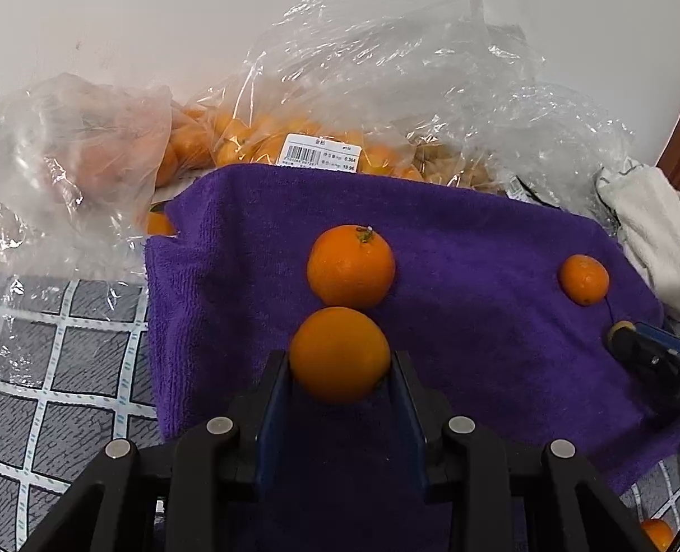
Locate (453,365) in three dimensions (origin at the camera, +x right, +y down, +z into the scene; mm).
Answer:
(56, 44, 159)

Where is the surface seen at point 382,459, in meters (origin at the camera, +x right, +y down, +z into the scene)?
(0.016, 0.072, 0.121)

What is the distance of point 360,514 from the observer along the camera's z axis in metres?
0.103

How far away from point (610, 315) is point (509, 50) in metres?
0.271

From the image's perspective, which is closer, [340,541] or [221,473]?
[221,473]

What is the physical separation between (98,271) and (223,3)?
0.787 feet

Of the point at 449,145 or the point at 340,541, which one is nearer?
the point at 340,541

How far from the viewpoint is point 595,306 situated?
217mm

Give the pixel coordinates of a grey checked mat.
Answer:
[9, 388]

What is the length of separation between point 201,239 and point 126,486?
11.0cm

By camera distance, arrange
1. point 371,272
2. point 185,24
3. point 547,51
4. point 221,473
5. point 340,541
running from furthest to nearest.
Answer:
point 547,51 → point 185,24 → point 371,272 → point 340,541 → point 221,473

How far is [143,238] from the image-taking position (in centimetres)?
15.5

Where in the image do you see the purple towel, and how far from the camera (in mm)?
(457, 332), 175 mm

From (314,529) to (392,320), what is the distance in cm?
10.6

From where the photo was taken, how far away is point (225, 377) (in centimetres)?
11.7

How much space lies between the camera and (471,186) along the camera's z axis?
0.845 feet

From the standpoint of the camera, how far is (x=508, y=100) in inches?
11.09

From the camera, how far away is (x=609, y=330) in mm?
187

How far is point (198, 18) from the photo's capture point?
0.713 feet

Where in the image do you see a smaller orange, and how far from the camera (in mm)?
[583,280], 205 mm
